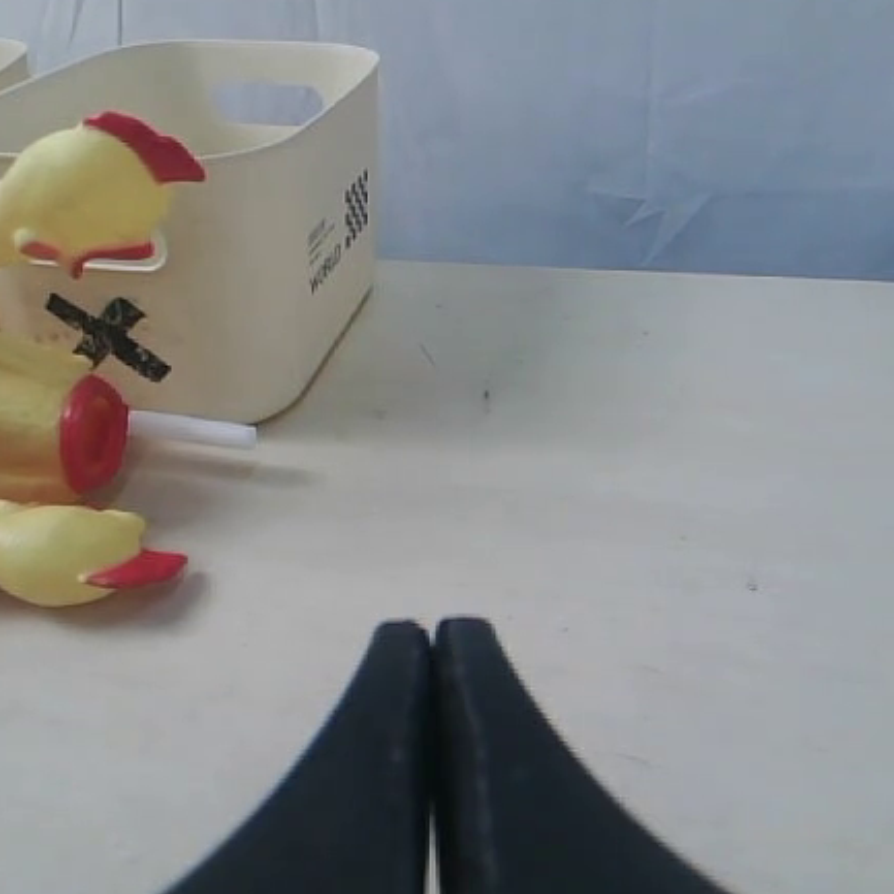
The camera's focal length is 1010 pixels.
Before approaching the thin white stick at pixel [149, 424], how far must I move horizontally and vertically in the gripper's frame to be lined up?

13.5 centimeters left; 10.5 centimeters down.

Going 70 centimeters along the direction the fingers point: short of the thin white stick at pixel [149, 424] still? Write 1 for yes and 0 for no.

0

